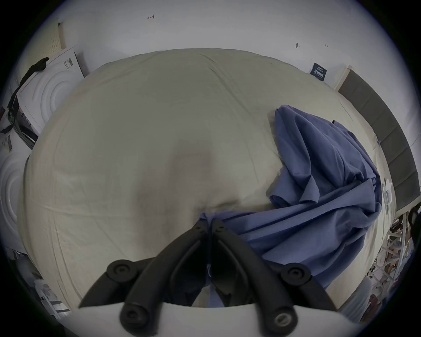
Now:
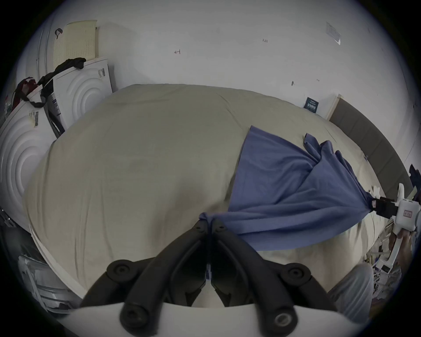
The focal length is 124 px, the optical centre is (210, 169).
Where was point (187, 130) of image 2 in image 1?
[139, 112]
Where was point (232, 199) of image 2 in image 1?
hidden
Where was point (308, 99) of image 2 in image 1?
[315, 64]
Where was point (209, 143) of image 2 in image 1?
[168, 130]
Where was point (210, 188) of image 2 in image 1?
[161, 230]
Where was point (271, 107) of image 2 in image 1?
[273, 68]
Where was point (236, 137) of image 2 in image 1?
[218, 112]
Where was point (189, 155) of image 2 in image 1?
[133, 161]
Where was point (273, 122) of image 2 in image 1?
[278, 87]
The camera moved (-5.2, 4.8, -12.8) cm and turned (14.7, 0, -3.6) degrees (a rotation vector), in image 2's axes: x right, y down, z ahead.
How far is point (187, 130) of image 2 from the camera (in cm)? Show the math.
Match in image 1: (139, 112)
Lens distortion: too large to triangulate
Depth by eye ≈ 32.3 cm
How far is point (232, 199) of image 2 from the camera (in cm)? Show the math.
Match in image 1: hidden, so can't triangulate
Depth by eye ≈ 19.9 cm
